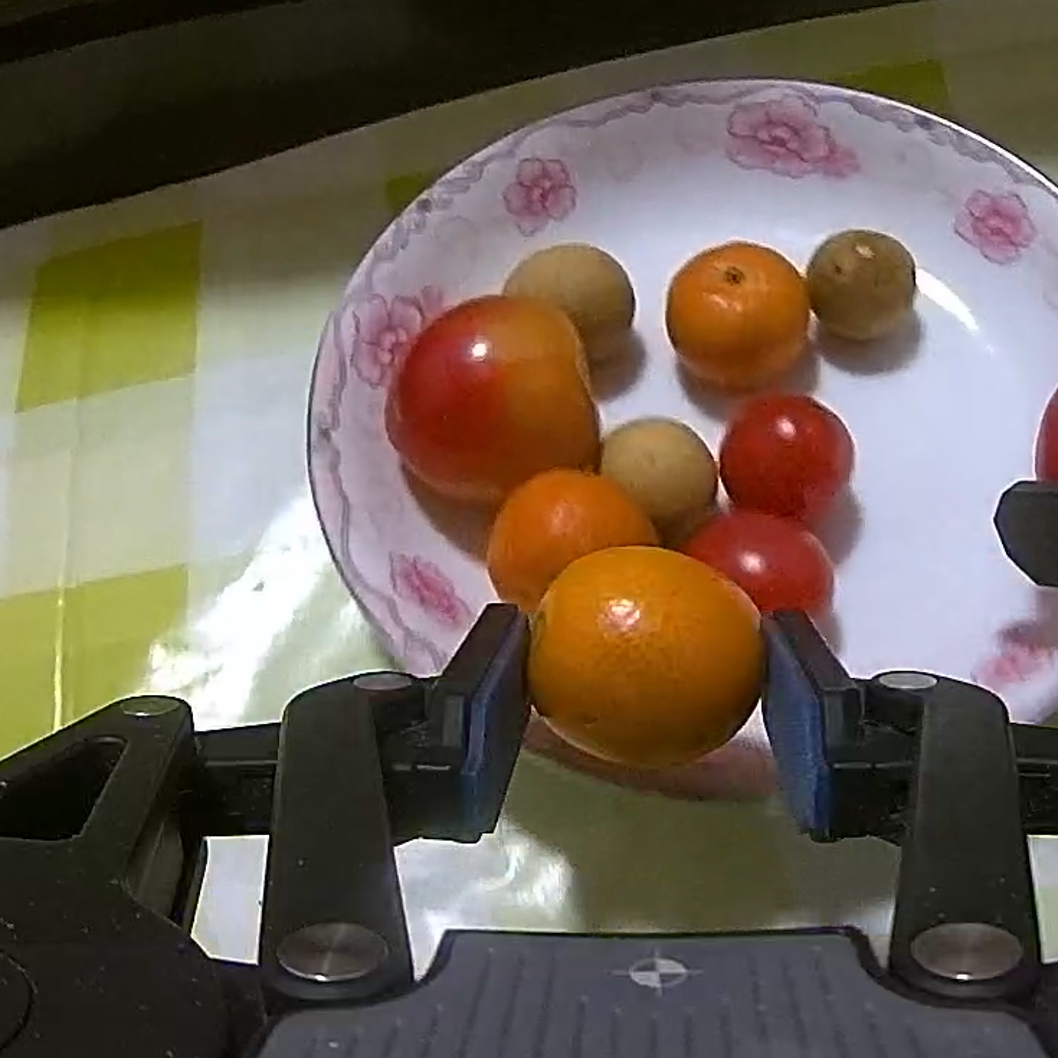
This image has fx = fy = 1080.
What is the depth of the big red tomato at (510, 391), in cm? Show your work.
Real size ≈ 4.2 cm
Edge pixels: (389, 437), (587, 363)
Size in the image = √((587 − 389)² + (437 − 363)²) = 211 px
Depth = focal length × real size / size in the image = 1080 × 4.2 / 211 = 21.5 cm
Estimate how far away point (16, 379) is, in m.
0.262
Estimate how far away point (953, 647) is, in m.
0.204
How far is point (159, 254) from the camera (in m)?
0.288
